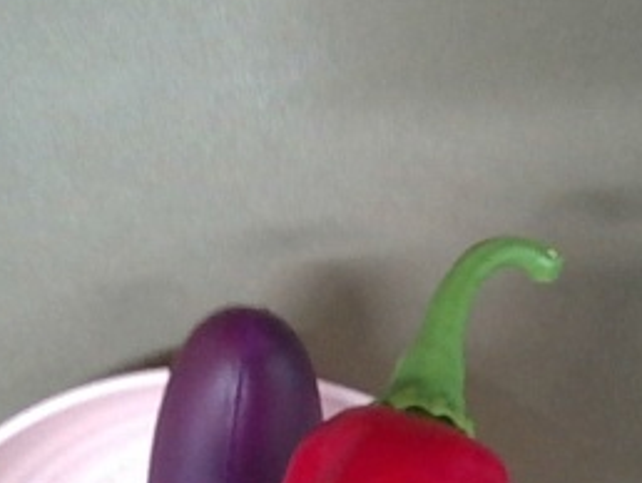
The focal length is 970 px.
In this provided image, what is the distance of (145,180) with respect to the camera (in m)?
0.25

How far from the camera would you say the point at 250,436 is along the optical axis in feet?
0.59

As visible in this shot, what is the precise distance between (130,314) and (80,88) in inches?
2.29

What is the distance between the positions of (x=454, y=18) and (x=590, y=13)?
32mm

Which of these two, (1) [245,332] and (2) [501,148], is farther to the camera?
(2) [501,148]

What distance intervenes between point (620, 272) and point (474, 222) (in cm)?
3.9

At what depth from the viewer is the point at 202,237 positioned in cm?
25.4

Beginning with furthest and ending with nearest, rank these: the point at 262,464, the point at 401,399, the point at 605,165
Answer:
the point at 605,165 → the point at 262,464 → the point at 401,399

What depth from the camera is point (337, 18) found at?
24.0cm

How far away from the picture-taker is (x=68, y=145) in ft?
0.84

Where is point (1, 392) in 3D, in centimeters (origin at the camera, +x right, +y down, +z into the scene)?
(-8.7, 4.2, 27.0)

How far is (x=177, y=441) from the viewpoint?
7.03 inches

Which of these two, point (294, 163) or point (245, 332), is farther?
point (294, 163)

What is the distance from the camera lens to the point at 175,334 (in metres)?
0.26

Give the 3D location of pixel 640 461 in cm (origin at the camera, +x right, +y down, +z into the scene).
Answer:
(8.6, 5.9, 24.8)

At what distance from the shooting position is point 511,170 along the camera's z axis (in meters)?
0.24

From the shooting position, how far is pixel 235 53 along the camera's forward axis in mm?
245

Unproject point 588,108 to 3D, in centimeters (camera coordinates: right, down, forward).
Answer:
(6.5, -3.2, 23.5)

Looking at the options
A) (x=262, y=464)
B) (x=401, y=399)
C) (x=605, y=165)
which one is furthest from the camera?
(x=605, y=165)

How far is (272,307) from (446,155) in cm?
6.0

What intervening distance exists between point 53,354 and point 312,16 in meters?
0.11

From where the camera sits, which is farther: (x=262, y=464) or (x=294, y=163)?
(x=294, y=163)

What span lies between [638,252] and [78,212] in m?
0.14
